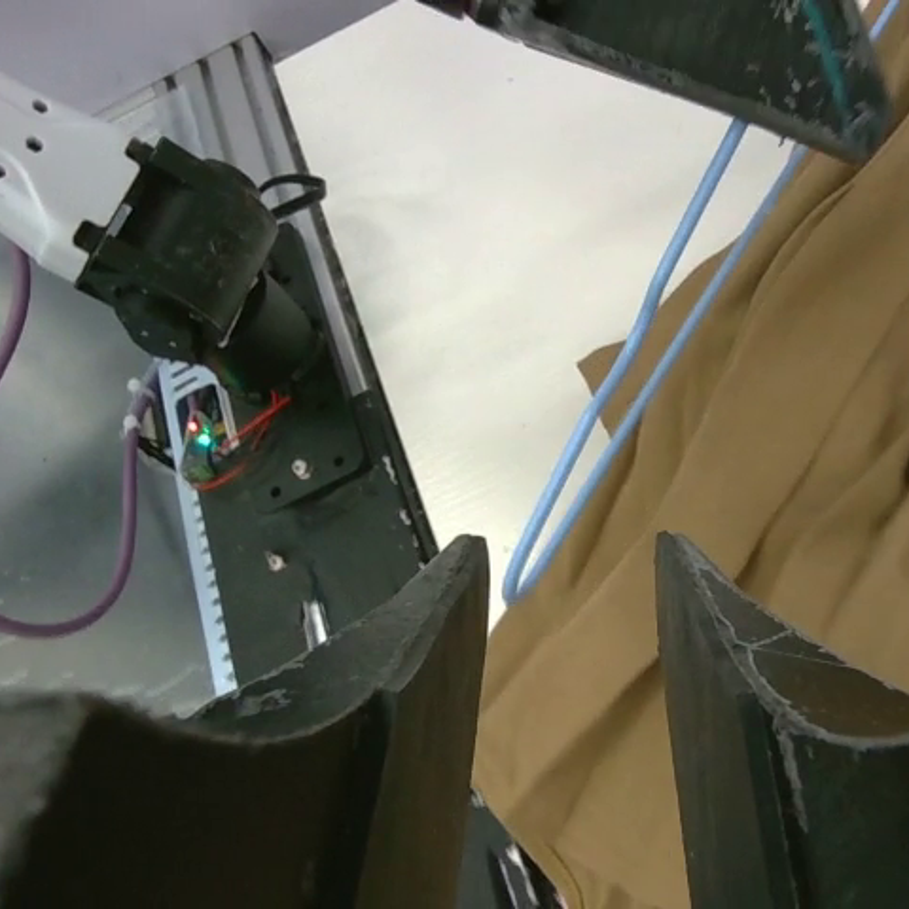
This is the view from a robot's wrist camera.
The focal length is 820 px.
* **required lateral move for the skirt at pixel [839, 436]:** Right
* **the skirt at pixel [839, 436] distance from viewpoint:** 31 cm
